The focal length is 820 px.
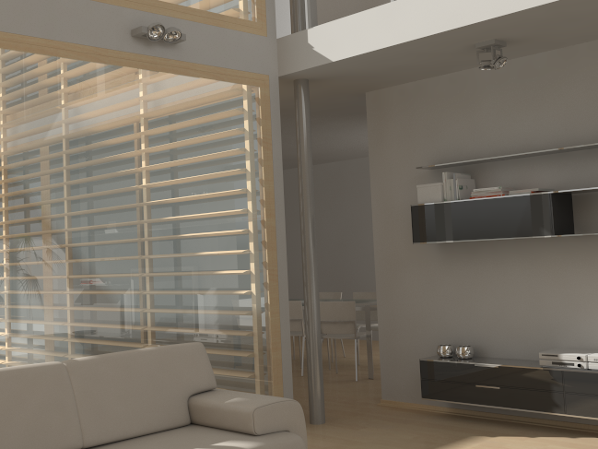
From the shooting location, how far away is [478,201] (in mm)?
5996

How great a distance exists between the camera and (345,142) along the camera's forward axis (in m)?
10.4

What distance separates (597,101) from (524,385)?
80.2 inches

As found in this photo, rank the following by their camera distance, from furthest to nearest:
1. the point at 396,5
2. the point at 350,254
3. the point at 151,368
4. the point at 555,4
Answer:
the point at 350,254, the point at 396,5, the point at 555,4, the point at 151,368

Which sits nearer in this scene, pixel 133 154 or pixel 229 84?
pixel 133 154

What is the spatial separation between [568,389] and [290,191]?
8.15 meters

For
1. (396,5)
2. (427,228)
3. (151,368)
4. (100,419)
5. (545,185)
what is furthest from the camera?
(427,228)

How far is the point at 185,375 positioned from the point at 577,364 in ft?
8.82

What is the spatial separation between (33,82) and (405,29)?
2425 millimetres

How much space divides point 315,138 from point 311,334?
400cm

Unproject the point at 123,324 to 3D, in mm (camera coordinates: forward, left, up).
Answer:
(5235, 1118, -640)

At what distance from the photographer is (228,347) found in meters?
5.83

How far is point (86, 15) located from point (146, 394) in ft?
8.03

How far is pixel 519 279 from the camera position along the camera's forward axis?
20.0 ft

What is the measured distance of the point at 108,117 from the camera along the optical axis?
524cm

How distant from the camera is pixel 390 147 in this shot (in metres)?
6.95

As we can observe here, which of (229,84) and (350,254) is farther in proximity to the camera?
(350,254)

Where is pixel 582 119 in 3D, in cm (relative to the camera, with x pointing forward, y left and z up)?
(573, -199, 74)

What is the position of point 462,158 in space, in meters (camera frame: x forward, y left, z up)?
(6.45, -1.29, 0.52)

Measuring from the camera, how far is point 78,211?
5.05 m

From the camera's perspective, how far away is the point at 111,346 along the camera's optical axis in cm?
516

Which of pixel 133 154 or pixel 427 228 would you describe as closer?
pixel 133 154

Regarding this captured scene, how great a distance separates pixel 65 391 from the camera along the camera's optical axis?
398 centimetres
